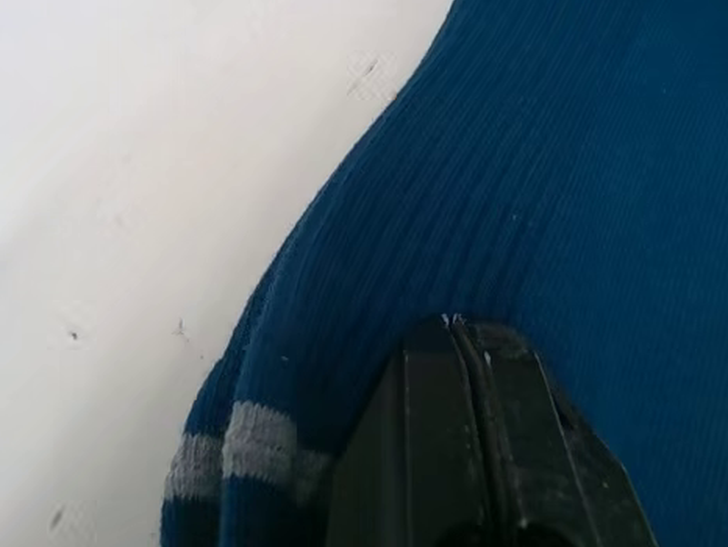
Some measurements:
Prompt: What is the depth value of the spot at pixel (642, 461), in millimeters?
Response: 90mm

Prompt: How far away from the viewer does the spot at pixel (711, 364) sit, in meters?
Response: 0.097m

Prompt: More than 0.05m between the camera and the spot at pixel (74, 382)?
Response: yes

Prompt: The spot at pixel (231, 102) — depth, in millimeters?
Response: 138mm

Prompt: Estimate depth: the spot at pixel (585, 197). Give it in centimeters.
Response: 10.4cm

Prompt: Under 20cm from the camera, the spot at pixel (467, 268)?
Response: yes

